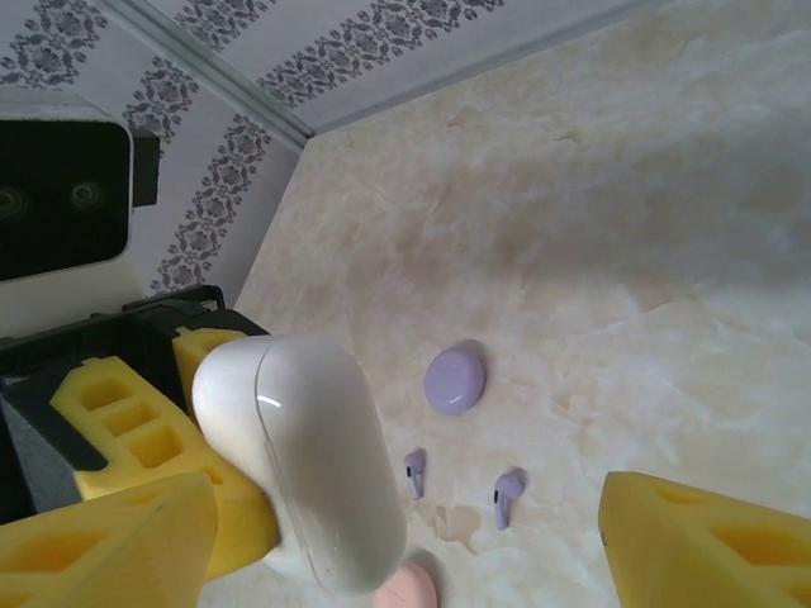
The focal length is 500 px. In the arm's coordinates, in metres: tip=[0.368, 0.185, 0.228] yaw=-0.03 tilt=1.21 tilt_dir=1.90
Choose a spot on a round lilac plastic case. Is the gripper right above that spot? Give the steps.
Round lilac plastic case: at (454, 376)
Going straight down, the gripper lands at: (734, 588)
Error right in the image ≈ -0.130 m
Error up in the image ≈ 0.144 m
Image right, in the arm's axes = (cos(yaw), sin(yaw)) = (cos(-0.03), sin(-0.03)) = (1.000, -0.030)
Image up, in the arm's axes = (-sin(yaw), cos(yaw)) = (0.030, 1.000)
Move = error right × image right + error up × image up = -0.130 × (1.000, -0.030) + 0.144 × (0.030, 1.000) = (-0.126, 0.148) m
Target = tip + move = (0.368, 0.185) + (-0.126, 0.148) = (0.242, 0.333) m
Distance to move = √((-0.126)² + 0.148²) = 0.194 m
Lined up (within 0.02 m)? 0.194 ≥ 0.02, so no
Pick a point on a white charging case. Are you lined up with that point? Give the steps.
White charging case: at (283, 402)
Going straight down, the gripper lands at: (734, 588)
Error right in the image ≈ -0.009 m
Error up in the image ≈ 0.014 m
Image right, in the arm's axes = (cos(yaw), sin(yaw)) = (cos(-0.03), sin(-0.03)) = (1.000, -0.030)
Image up, in the arm's axes = (-sin(yaw), cos(yaw)) = (0.030, 1.000)
Move = error right × image right + error up × image up = -0.009 × (1.000, -0.030) + 0.014 × (0.030, 1.000) = (-0.009, 0.014) m
Target = tip + move = (0.368, 0.185) + (-0.009, 0.014) = (0.359, 0.199) m
Distance to move = √((-0.009)² + 0.014²) = 0.017 m
Lined up (within 0.02 m)? 0.017 < 0.02, so yes
